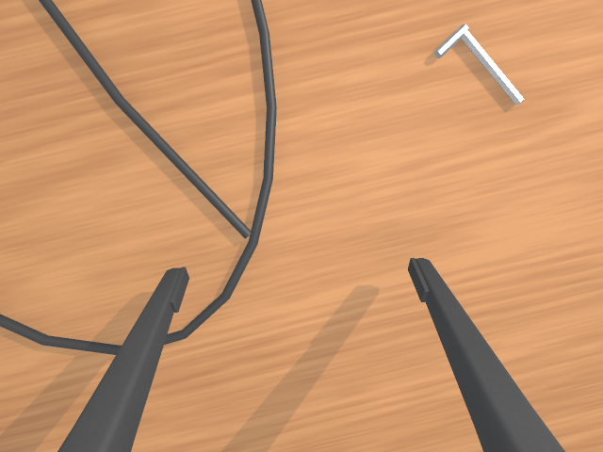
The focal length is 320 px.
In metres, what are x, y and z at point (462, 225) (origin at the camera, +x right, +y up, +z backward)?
(0.057, 0.000, -0.115)

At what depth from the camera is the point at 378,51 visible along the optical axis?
4.24 inches

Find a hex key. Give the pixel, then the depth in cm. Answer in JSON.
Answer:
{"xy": [481, 57], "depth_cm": 10.7}

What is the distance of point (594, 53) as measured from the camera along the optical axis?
11.0 centimetres

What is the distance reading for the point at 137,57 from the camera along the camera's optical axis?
10.6cm

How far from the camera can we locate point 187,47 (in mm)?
106

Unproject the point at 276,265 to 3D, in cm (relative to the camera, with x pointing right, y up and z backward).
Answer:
(-0.9, -1.4, -11.4)

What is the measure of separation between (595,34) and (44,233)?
0.656ft

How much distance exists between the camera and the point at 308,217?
0.370 ft

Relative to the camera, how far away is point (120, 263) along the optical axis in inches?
4.43

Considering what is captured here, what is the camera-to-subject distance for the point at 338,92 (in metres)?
0.11

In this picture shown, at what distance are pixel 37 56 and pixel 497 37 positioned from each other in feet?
0.50

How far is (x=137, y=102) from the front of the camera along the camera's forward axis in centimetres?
10.7

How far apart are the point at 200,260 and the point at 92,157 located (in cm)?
5.0

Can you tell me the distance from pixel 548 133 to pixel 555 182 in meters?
0.02
